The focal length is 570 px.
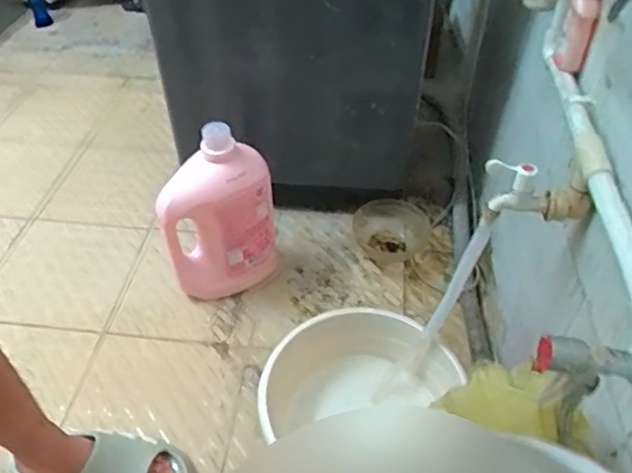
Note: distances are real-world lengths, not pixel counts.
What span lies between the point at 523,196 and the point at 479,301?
0.524 metres

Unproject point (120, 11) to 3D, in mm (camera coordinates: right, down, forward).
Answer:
(-697, -801, 2024)

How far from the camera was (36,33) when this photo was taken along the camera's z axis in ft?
6.785

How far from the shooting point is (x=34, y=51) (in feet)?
6.593

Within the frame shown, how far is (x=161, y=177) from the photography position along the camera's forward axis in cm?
154.5

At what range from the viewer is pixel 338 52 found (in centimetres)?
107.2

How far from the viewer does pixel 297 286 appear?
1244mm

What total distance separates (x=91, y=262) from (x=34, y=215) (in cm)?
24.9

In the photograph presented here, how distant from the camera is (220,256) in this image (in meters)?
1.148

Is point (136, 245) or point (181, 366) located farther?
point (136, 245)

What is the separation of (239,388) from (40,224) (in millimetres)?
708

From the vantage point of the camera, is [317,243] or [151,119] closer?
[317,243]

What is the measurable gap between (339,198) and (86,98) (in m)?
0.969

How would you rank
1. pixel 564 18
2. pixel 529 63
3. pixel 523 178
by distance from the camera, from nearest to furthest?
pixel 523 178 → pixel 564 18 → pixel 529 63

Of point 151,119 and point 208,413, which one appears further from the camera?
point 151,119

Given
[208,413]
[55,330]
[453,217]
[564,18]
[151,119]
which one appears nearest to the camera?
[564,18]

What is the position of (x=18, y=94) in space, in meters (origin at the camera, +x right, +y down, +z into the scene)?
(-0.958, -0.457, 1.832)

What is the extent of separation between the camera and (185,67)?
1147 mm

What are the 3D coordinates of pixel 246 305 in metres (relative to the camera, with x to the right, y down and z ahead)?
(-0.149, 0.149, 1.218)

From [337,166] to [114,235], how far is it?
569 mm

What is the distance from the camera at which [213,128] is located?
100.3cm

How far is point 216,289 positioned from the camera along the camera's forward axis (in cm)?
120.3

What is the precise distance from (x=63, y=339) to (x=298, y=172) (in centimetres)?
61.0
